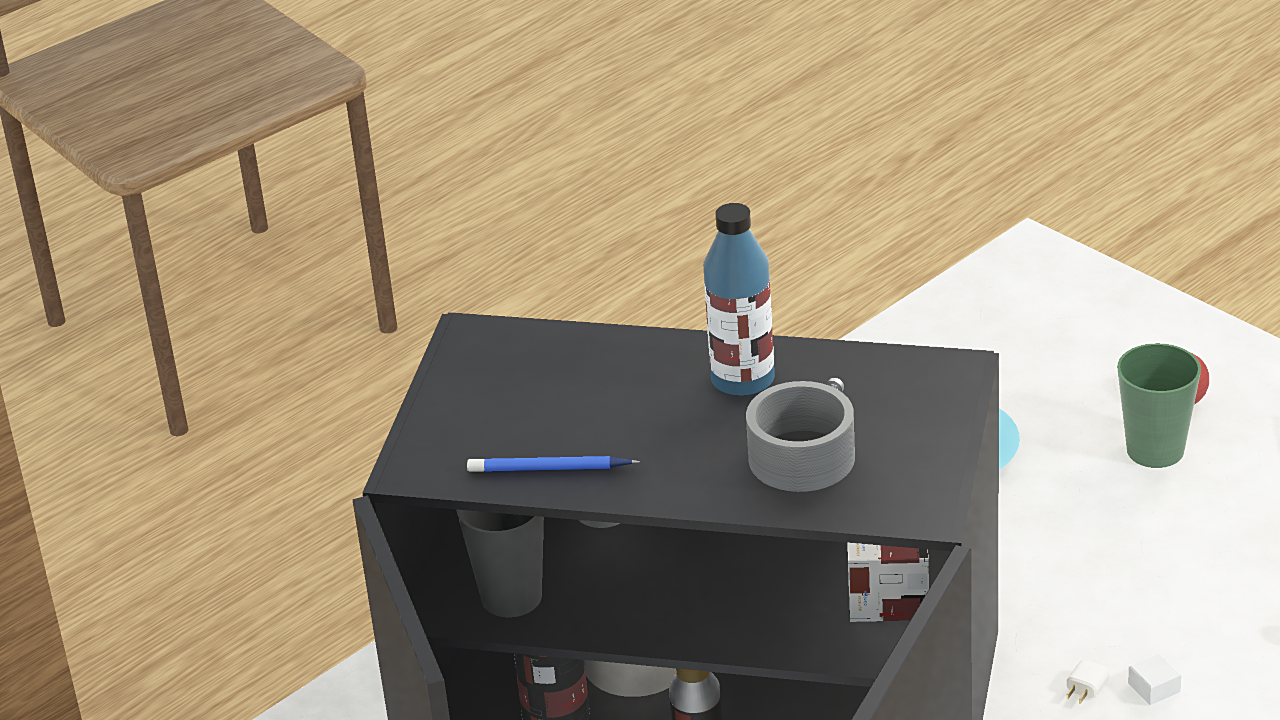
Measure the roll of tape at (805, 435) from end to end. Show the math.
Actual size ≈ 8.9 cm
Opposite edges: (747, 438), (853, 434)
Size in pixels = √((853 - 747)² + (438 - 434)²) = 106 px
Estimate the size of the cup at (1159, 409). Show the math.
Actual size ≈ 12.5 cm
Opposite edges: (1159, 343), (1159, 467)
Size in pixels = 467 - 343 = 124 px
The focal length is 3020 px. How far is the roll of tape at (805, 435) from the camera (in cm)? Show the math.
Depth = focal length × actual size / size in pixels = 3020 × 8.9 / 106 = 253.6 cm
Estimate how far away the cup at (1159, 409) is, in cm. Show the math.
Depth = focal length × actual size / size in pixels = 3020 × 12.5 / 124 = 304.4 cm
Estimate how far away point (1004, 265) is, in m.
3.366
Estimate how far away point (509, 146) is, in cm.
511.0
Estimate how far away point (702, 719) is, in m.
2.724
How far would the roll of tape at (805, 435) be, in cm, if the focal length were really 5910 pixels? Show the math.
Depth = focal length × actual size / size in pixels = 5910 × 8.9 / 106 = 496.2 cm
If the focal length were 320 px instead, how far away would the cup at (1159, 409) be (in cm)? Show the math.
Depth = focal length × actual size / size in pixels = 320 × 12.5 / 124 = 32.3 cm
